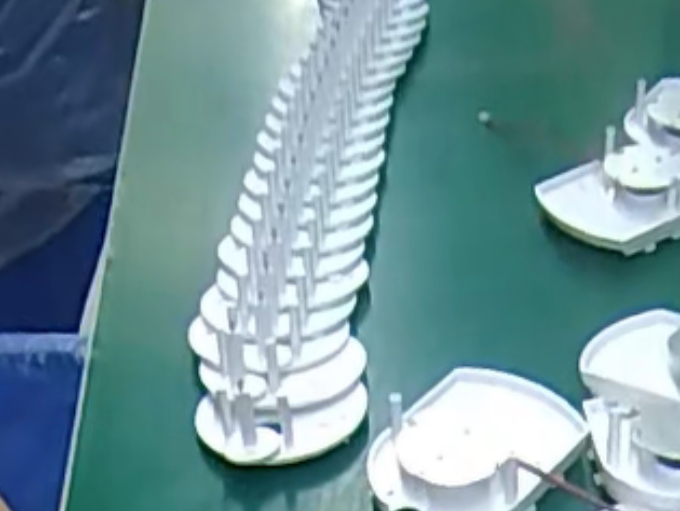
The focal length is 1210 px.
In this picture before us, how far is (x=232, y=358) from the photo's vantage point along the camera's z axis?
0.460m

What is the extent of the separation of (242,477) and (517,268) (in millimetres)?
165

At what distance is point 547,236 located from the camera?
56.0 centimetres

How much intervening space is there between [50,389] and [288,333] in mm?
324

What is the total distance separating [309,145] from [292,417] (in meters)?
0.162

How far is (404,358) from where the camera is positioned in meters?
0.504

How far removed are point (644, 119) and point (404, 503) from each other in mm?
278

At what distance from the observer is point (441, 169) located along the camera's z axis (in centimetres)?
61.5

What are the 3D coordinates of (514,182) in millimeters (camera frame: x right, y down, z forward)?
(85, -35, 586)

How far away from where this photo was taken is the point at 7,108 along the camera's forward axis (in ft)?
4.596

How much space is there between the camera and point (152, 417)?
1.571 ft

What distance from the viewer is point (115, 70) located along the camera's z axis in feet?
4.477

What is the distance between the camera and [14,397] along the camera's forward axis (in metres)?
0.785

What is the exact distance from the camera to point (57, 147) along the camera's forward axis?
1.434 m

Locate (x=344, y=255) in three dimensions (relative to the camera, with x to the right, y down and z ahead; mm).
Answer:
(2, 0, 549)

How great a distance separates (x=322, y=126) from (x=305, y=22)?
166 millimetres

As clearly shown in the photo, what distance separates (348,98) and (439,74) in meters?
0.077

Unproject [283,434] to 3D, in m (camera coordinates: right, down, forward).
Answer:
(-0.021, 0.067, 0.449)
